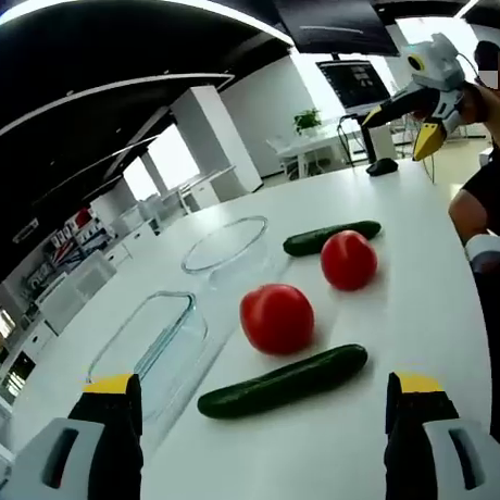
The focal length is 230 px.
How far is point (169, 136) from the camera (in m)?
4.555
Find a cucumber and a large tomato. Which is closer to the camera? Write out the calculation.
Cucumber: at (326, 370), depth ≈ 16.2 cm
Large tomato: at (275, 310), depth ≈ 20.1 cm
Comparison: 16.2 < 20.1
Closer to the camera: cucumber
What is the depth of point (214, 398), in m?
0.179
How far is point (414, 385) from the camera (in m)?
0.074
